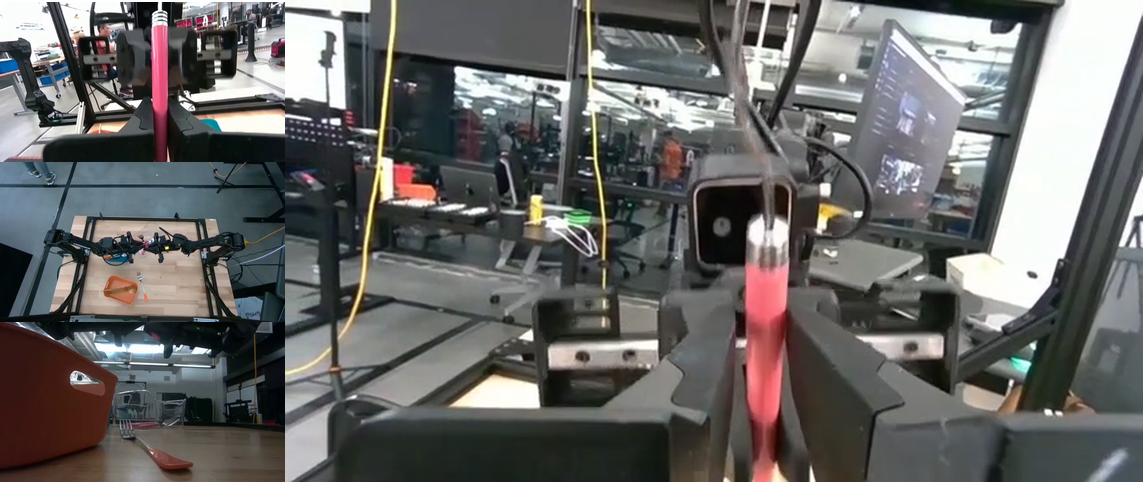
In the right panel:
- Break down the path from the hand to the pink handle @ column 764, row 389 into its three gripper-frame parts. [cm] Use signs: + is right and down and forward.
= +0.2, +1.7, -0.5
